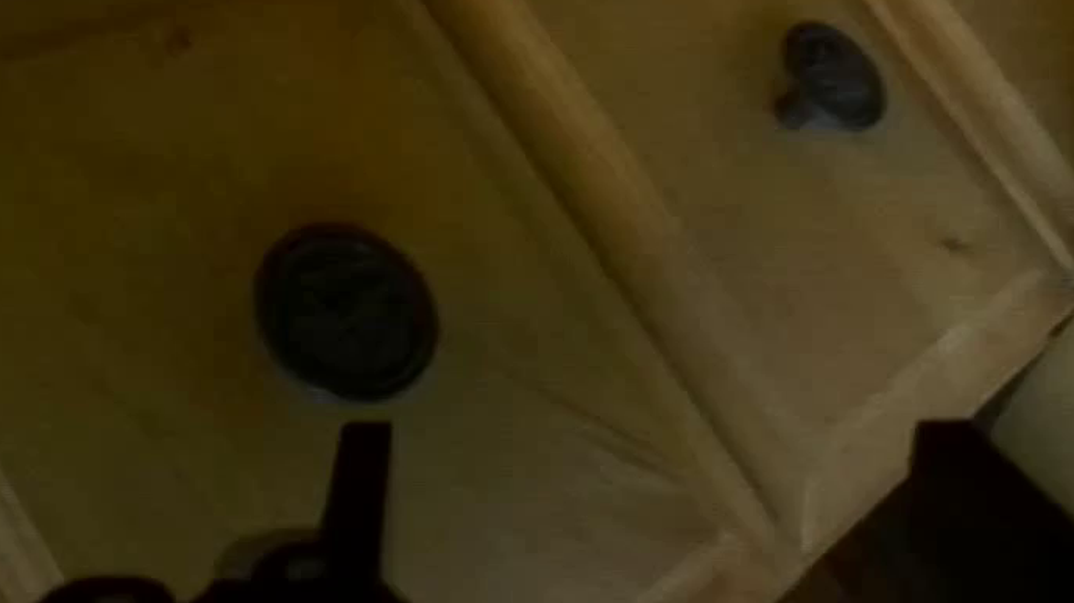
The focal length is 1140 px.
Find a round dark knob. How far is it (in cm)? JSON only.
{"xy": [343, 310], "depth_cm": 18.6}
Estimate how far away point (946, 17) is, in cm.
33.6
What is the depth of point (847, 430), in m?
0.26
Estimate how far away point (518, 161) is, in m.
0.24
